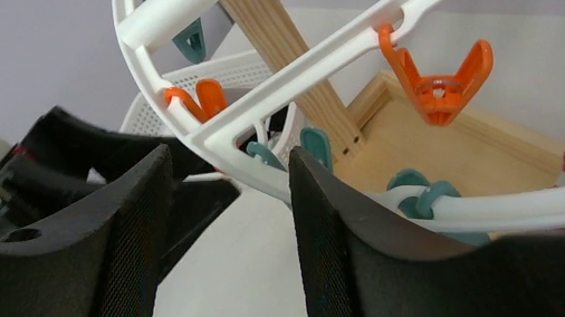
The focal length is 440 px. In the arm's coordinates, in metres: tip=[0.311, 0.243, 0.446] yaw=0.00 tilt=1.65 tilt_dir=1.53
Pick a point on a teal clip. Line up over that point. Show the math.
Teal clip: at (266, 157)
Spot straight below the gripper: (266, 189)
Gap right in the picture: about 0.000 m
Gap up in the picture: about 0.016 m
Picture right, in the arm's axes = (cos(yaw), sin(yaw)) = (cos(0.00), sin(0.00)) = (1.000, 0.000)
Picture up, in the arm's axes = (-sin(yaw), cos(yaw)) = (0.000, 1.000)
Move = gap right * picture right + gap up * picture up = 0.000 * (1.000, 0.000) + 0.016 * (0.000, 1.000) = (0.000, 0.016) m
Target = tip + move = (0.311, 0.243) + (0.000, 0.016) = (0.311, 0.259) m
Length of the move = sqrt(0.000^2 + 0.016^2) = 0.016 m
Lined up to begin with (within 0.02 m)? 0.016 < 0.02, so yes
